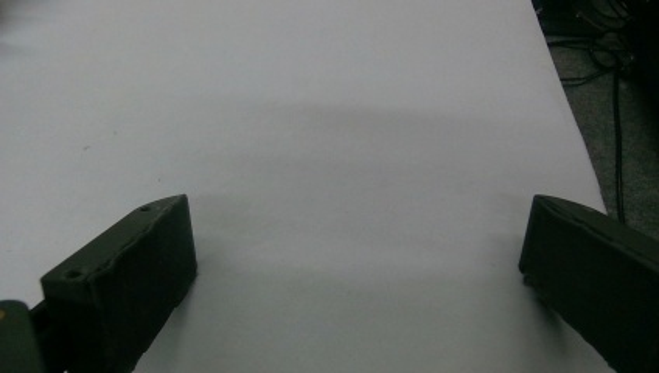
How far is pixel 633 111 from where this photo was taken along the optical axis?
1.036 meters

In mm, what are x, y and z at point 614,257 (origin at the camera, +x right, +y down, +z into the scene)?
(53, 13, 62)

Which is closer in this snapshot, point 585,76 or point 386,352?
point 386,352

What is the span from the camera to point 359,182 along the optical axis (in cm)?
11.1

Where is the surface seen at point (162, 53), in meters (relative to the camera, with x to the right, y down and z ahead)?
(-0.068, -0.054, 0.137)

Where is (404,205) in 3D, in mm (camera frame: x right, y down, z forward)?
(24, 6, 107)

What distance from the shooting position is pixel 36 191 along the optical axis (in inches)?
4.24

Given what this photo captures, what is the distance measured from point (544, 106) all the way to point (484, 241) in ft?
0.209

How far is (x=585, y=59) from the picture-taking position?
1.146m

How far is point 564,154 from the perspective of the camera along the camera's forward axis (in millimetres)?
117

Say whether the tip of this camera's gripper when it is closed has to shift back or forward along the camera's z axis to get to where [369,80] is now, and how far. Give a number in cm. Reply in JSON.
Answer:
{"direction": "forward", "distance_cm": 2.0}

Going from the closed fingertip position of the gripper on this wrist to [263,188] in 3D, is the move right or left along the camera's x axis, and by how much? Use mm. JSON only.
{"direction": "left", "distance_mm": 30}

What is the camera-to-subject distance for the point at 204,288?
0.093 meters

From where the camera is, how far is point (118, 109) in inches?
4.87

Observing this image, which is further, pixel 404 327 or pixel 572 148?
pixel 572 148

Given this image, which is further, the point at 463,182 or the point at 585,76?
the point at 585,76

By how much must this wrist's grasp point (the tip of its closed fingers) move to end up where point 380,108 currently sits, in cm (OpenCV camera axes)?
(1.0, -3.6, 1.4)

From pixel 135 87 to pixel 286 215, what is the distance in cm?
8.0

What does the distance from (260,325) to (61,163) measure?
8.7cm

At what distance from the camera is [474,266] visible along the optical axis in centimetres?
9.9

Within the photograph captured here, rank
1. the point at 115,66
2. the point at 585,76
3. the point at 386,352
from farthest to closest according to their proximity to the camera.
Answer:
the point at 585,76 → the point at 115,66 → the point at 386,352

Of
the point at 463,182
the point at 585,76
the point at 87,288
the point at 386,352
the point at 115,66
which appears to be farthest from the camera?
the point at 585,76

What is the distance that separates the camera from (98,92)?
0.418 ft

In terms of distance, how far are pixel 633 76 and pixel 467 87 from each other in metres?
1.395

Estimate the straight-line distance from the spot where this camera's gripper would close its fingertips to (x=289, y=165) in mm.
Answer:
26

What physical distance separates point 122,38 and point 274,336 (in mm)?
136

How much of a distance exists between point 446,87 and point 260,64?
0.074 meters
